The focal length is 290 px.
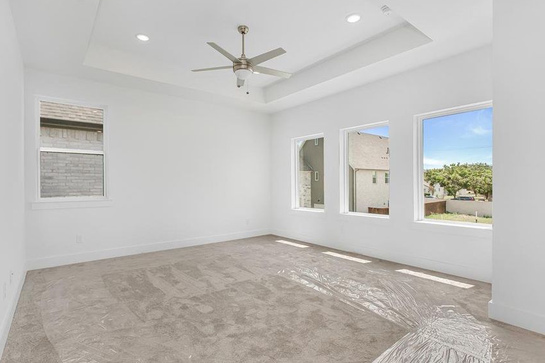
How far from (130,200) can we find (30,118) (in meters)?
1.82

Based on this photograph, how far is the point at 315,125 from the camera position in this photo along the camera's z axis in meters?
5.84

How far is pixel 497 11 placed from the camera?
2.62 meters

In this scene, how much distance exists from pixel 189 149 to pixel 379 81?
3.61 meters

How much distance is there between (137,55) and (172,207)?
104 inches

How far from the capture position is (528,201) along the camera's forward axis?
2433 millimetres

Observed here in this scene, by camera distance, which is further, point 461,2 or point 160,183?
point 160,183

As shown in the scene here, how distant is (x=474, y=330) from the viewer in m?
2.41

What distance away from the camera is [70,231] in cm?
444

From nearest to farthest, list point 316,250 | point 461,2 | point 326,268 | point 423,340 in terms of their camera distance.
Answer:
point 423,340 < point 461,2 < point 326,268 < point 316,250

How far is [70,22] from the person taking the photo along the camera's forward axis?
9.80 feet

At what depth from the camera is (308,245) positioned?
5.68 m

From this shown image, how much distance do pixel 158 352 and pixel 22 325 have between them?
140 centimetres

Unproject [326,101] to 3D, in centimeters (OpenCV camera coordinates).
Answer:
(103, -152, 560)

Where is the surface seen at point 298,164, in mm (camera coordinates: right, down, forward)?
(569, -371, 6514)

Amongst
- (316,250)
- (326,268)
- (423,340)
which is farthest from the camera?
(316,250)

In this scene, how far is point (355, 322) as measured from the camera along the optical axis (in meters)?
2.57

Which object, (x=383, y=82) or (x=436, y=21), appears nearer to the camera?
(x=436, y=21)

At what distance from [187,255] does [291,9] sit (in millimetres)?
3958

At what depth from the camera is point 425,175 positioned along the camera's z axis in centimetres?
434

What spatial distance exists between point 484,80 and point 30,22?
512 cm

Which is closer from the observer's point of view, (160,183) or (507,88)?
(507,88)

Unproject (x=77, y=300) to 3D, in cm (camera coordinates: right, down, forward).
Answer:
(-207, 126, 305)
